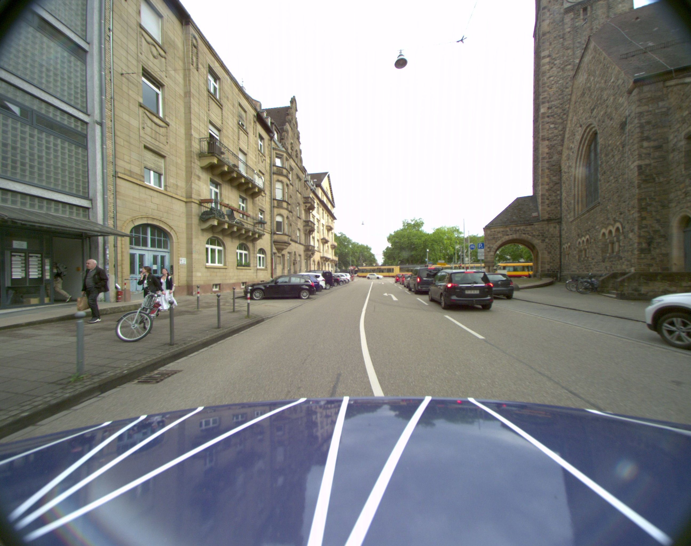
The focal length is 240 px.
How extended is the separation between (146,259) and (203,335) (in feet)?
27.0

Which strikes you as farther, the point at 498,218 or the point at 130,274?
the point at 498,218

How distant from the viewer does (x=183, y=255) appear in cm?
1353

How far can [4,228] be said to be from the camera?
23.9 feet

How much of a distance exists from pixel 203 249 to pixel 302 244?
68.3ft

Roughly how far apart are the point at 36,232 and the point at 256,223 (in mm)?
13533

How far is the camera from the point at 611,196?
48.5 ft

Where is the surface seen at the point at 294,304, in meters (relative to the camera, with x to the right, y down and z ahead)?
(-2.84, 1.54, 13.10)

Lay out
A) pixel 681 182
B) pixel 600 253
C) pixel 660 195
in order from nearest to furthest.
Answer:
1. pixel 681 182
2. pixel 660 195
3. pixel 600 253

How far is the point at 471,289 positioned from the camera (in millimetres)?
9010

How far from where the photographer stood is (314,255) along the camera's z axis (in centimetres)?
3857

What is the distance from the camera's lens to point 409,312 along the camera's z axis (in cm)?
1014

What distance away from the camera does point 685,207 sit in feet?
34.2

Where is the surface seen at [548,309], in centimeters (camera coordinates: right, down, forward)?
(847, 143, 1018)

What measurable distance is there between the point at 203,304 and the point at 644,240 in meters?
21.8

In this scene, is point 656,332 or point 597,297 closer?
point 656,332

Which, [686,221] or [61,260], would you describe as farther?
[686,221]

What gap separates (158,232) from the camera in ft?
40.3

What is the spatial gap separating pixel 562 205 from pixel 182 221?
3419cm

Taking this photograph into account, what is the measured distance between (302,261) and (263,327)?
27.6 meters

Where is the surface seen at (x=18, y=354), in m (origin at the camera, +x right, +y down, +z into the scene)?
(-6.25, 1.51, 4.61)

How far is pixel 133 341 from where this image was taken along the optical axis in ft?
18.5

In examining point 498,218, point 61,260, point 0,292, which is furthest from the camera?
point 498,218
